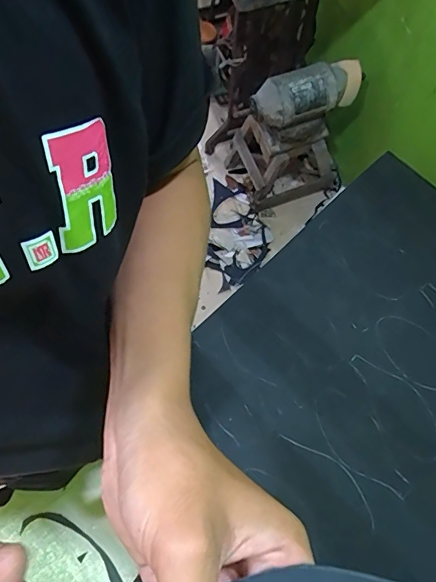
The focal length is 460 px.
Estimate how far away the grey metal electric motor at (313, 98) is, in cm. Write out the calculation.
Edge pixels: (251, 111), (362, 75)
True span ~ 30.8 cm
Apparent span = sqrt((362 - 251)**2 + (111 - 75)**2) = 117 px
Depth = focal length * true span / apparent span = 460 * 30.8 / 117 = 121.1 cm
